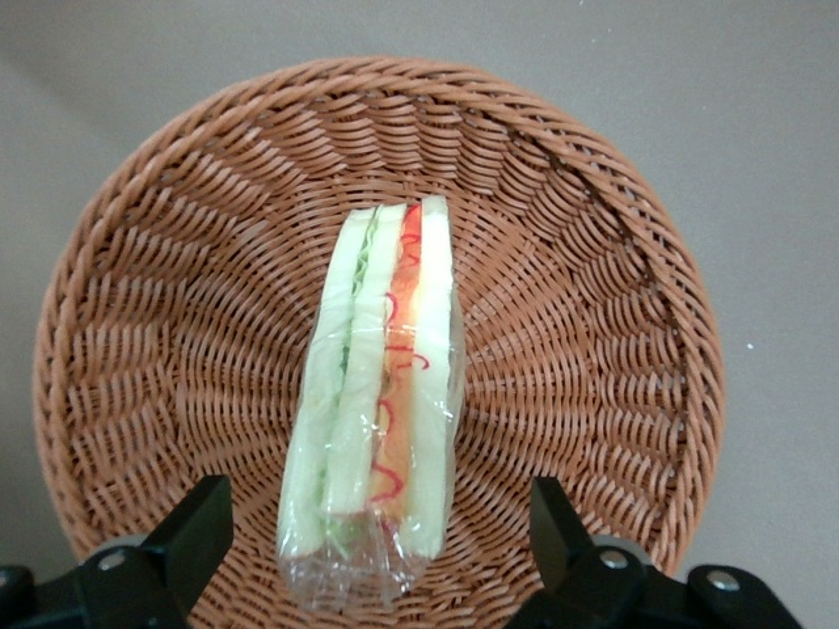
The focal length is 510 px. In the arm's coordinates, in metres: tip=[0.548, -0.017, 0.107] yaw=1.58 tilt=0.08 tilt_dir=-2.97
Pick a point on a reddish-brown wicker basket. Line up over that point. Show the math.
Reddish-brown wicker basket: at (172, 290)
Going straight down, the gripper lands at: (385, 484)
Offset right in the picture ≈ -0.110 m
Offset up in the picture ≈ 0.061 m
Picture right, in the arm's axes = (cos(yaw), sin(yaw)) = (cos(1.58), sin(1.58)) = (-0.009, 1.000)
Picture up, in the arm's axes = (-sin(yaw), cos(yaw)) = (-1.000, -0.009)
Move = offset right · picture right + offset up · picture up = -0.110 · (-0.009, 1.000) + 0.061 · (-1.000, -0.009) = (-0.060, -0.111) m
Target = tip + move = (0.548, -0.017) + (-0.060, -0.111) = (0.488, -0.128) m
Distance to move = √((-0.060)² + (-0.111)²) = 0.126 m
Lined up before moving (within 0.02 m)? 0.126 ≥ 0.02, so no
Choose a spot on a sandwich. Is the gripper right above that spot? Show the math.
Sandwich: at (378, 393)
Going straight down, the gripper lands at: (385, 484)
Offset right in the picture ≈ -0.003 m
Offset up in the picture ≈ 0.029 m
Picture right, in the arm's axes = (cos(yaw), sin(yaw)) = (cos(1.58), sin(1.58)) = (-0.009, 1.000)
Picture up, in the arm's axes = (-sin(yaw), cos(yaw)) = (-1.000, -0.009)
Move = offset right · picture right + offset up · picture up = -0.003 · (-0.009, 1.000) + 0.029 · (-1.000, -0.009) = (-0.029, -0.003) m
Target = tip + move = (0.548, -0.017) + (-0.029, -0.003) = (0.519, -0.020) m
Distance to move = √((-0.029)² + (-0.003)²) = 0.029 m
Lined up (within 0.02 m)? 0.029 ≥ 0.02, so no
